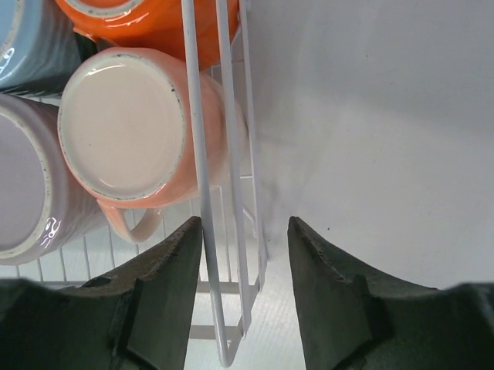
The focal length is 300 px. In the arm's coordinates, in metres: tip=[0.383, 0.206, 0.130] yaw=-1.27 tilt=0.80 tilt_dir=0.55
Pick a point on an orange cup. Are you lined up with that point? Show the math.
Orange cup: at (133, 23)
Spot straight below the gripper: (279, 186)
Error right in the image ≈ -0.056 m
Error up in the image ≈ 0.095 m
Image right, in the arm's axes = (cos(yaw), sin(yaw)) = (cos(-1.27), sin(-1.27)) = (0.296, -0.955)
Image up, in the arm's axes = (-sin(yaw), cos(yaw)) = (0.955, 0.296)
Move = error right × image right + error up × image up = -0.056 × (0.296, -0.955) + 0.095 × (0.955, 0.296) = (0.074, 0.082) m
Target = tip + move = (0.383, 0.206) + (0.074, 0.082) = (0.457, 0.288) m
Length of the move = √(0.074² + 0.082²) = 0.110 m
Lined up (within 0.02 m)? 0.110 ≥ 0.02, so no
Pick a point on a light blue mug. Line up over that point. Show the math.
Light blue mug: at (40, 58)
Spot straight below the gripper: (279, 186)
Error right in the image ≈ -0.120 m
Error up in the image ≈ 0.084 m
Image right, in the arm's axes = (cos(yaw), sin(yaw)) = (cos(-1.27), sin(-1.27)) = (0.296, -0.955)
Image up, in the arm's axes = (-sin(yaw), cos(yaw)) = (0.955, 0.296)
Move = error right × image right + error up × image up = -0.120 × (0.296, -0.955) + 0.084 × (0.955, 0.296) = (0.045, 0.139) m
Target = tip + move = (0.383, 0.206) + (0.045, 0.139) = (0.428, 0.345) m
Length of the move = √(0.045² + 0.139²) = 0.146 m
Lined up before the move (within 0.02 m)? 0.146 ≥ 0.02, so no
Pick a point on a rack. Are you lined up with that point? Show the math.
Rack: at (96, 253)
Spot straight below the gripper: (279, 186)
Error right in the image ≈ -0.194 m
Error up in the image ≈ -0.078 m
Image right, in the arm's axes = (cos(yaw), sin(yaw)) = (cos(-1.27), sin(-1.27)) = (0.296, -0.955)
Image up, in the arm's axes = (-sin(yaw), cos(yaw)) = (0.955, 0.296)
Move = error right × image right + error up × image up = -0.194 × (0.296, -0.955) + (-0.078) × (0.955, 0.296) = (-0.132, 0.162) m
Target = tip + move = (0.383, 0.206) + (-0.132, 0.162) = (0.251, 0.368) m
Length of the move = √((-0.132)² + 0.162²) = 0.209 m
Lined up (within 0.02 m)? 0.209 ≥ 0.02, so no
